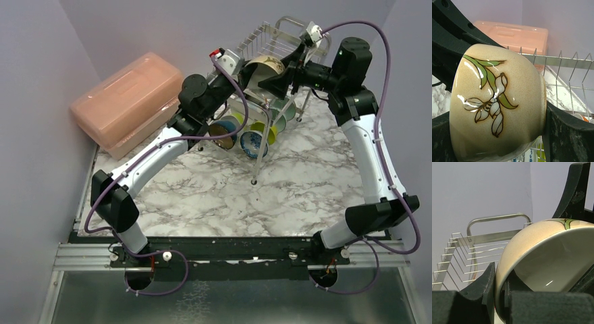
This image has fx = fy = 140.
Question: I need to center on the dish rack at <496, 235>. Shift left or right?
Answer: Left.

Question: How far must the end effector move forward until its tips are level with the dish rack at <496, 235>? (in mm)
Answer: 236 millimetres.

